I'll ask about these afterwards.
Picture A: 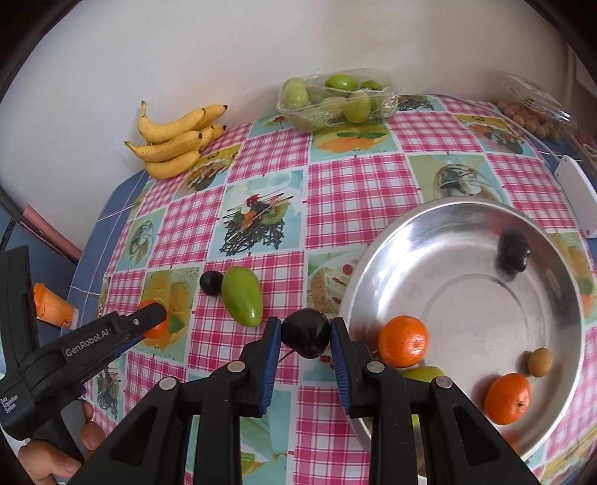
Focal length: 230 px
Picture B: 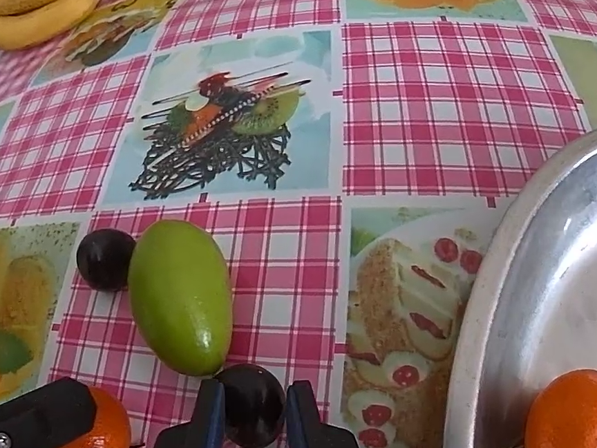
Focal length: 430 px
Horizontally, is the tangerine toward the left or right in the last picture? Right
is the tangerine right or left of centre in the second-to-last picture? Right
